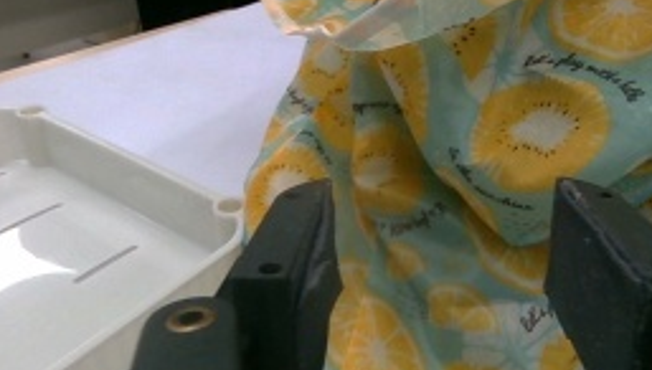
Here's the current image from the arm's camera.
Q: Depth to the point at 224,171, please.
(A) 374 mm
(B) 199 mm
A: A
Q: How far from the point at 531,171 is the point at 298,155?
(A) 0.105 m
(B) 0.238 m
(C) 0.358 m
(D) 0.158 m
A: A
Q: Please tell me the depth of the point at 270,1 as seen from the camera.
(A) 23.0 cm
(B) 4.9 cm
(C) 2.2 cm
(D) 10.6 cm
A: A
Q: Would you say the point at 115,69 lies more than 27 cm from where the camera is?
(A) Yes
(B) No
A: A
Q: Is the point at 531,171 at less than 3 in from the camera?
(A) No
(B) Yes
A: A
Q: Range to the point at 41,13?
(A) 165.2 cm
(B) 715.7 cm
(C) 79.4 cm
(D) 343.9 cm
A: A
